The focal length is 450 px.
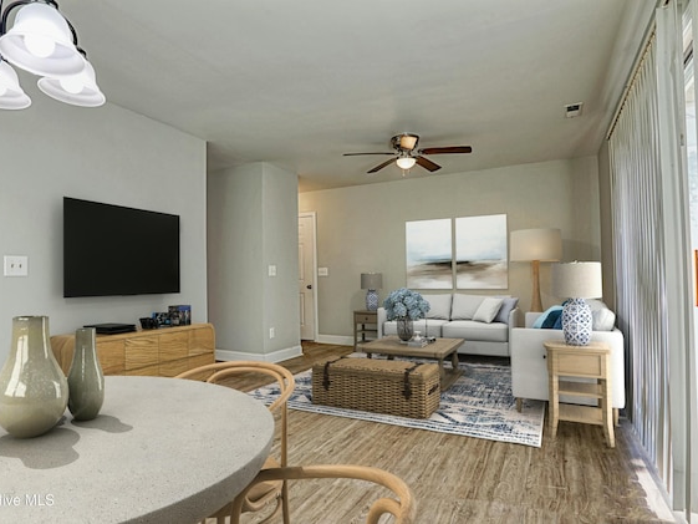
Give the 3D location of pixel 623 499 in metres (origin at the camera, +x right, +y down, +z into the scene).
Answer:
(1.31, 1.14, 2.16)

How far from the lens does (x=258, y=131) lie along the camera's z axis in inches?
175

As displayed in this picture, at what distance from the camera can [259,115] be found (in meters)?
4.02

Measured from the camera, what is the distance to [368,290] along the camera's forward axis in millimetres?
6710

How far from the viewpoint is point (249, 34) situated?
106 inches

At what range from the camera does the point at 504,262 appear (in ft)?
20.2

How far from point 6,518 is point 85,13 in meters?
2.67

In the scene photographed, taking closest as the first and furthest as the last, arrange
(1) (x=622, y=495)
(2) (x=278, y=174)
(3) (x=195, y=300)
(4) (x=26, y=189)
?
(1) (x=622, y=495) < (4) (x=26, y=189) < (3) (x=195, y=300) < (2) (x=278, y=174)

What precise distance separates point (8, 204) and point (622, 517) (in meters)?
3.98

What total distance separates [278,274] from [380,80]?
3.17 m

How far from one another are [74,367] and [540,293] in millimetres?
5769

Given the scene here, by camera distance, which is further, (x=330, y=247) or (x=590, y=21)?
(x=330, y=247)

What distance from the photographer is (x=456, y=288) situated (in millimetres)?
6428

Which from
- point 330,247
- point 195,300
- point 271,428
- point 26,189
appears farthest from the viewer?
point 330,247

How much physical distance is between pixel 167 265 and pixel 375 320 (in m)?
3.23

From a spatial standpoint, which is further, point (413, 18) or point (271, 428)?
point (413, 18)

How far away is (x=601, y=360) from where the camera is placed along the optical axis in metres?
2.87

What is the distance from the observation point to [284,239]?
236 inches

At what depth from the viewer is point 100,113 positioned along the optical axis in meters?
3.64

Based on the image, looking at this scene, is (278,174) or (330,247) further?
(330,247)

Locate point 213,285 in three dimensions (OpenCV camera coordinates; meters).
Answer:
(-1.83, 0.32, 5.98)

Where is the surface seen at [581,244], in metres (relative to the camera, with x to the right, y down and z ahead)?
(2.96, -0.22, 5.75)

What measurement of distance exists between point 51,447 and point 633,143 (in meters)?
3.42
